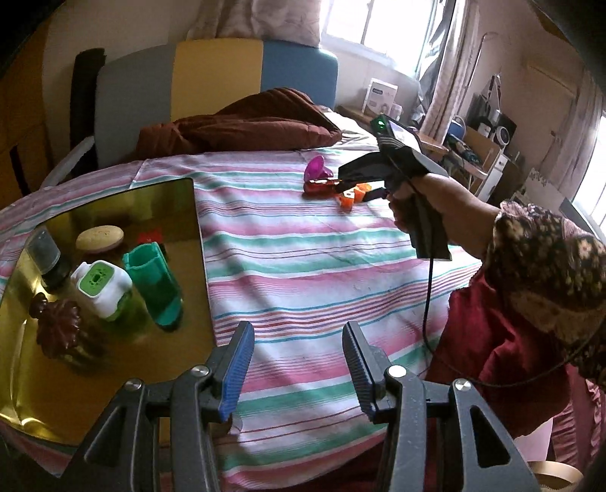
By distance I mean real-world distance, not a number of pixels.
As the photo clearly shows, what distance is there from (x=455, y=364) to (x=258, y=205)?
1.055ft

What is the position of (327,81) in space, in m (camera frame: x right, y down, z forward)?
(0.136, -0.855, 0.837)

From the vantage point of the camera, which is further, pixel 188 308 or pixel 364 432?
pixel 188 308

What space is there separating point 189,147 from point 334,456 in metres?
0.568

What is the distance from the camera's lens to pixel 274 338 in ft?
0.623

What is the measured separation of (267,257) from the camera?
0.843 ft

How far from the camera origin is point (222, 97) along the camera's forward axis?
0.740 metres

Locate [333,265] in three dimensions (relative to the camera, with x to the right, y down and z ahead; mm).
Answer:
(41, 1, 272)

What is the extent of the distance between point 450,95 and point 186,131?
5.704 ft

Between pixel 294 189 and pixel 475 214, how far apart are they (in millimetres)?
280

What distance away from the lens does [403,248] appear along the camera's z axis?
1.065ft

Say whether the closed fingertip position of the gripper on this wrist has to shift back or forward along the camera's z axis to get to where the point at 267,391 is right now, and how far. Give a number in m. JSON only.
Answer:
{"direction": "forward", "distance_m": 0.029}

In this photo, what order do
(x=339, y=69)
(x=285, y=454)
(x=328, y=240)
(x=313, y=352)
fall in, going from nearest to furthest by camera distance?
1. (x=285, y=454)
2. (x=313, y=352)
3. (x=328, y=240)
4. (x=339, y=69)

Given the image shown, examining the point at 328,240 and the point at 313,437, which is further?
the point at 328,240

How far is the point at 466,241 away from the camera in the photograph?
0.208 metres

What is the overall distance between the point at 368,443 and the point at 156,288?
222mm

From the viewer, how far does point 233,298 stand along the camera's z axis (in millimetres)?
211

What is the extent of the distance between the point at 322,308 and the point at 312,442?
126 millimetres

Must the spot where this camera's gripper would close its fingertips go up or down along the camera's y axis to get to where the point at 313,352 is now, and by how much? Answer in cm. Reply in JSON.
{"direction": "down", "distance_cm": 4.0}

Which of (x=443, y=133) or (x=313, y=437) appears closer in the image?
(x=313, y=437)

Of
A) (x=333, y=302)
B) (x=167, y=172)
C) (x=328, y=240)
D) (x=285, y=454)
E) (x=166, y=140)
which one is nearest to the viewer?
(x=285, y=454)

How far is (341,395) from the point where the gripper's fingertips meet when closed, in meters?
0.088

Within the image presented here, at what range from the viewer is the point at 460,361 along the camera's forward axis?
187mm

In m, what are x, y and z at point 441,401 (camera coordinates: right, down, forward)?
(0.051, 0.049, 0.062)

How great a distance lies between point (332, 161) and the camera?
1.645 ft

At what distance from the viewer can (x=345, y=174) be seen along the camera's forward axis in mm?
304

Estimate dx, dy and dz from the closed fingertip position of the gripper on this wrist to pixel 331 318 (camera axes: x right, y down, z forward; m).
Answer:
(0.031, 0.017, 0.087)
